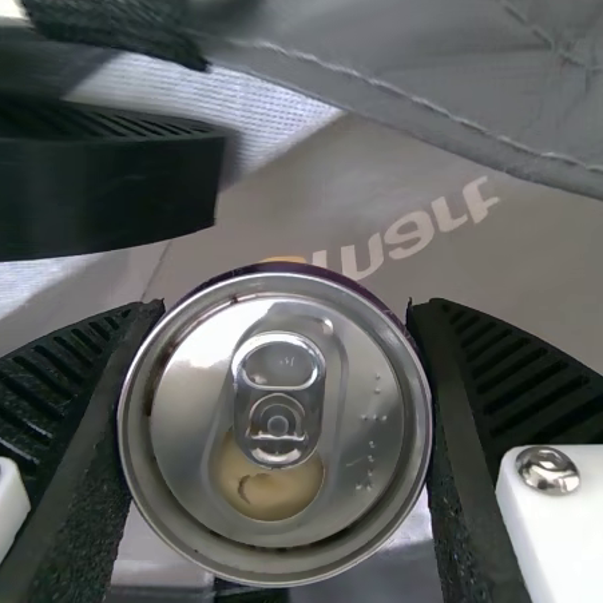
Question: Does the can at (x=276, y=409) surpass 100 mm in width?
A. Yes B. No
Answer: B

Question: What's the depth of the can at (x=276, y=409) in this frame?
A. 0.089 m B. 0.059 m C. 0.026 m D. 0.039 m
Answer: A

